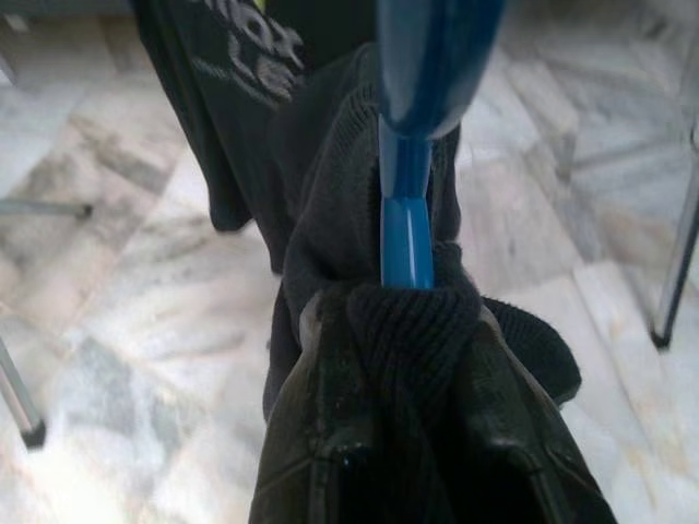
[request] Is the spot at pixel (623,167) more remote from the camera than the spot at pixel (94,463)?
[reply] yes
[request] closer to camera: the spot at pixel (211,118) or the black garment at (328,186)?
[reply] the black garment at (328,186)
[request] distance from camera to the spot at pixel (208,271)?
[reply] 86.3cm
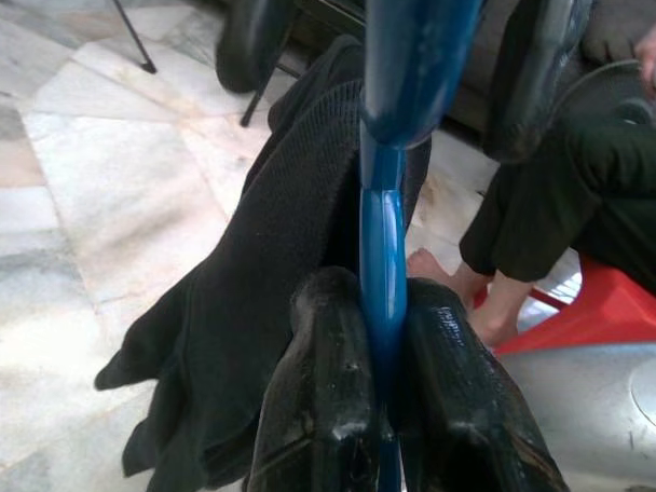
[request] Is the red stool at (607,311) more remote from the camera than the spot at pixel (169,130)?
[reply] no
[request] closer to camera: the spot at pixel (217,195) or the spot at pixel (561,162)?
[reply] the spot at pixel (561,162)
[request] distance from camera to the spot at pixel (91,449)?
[reply] 67.6cm
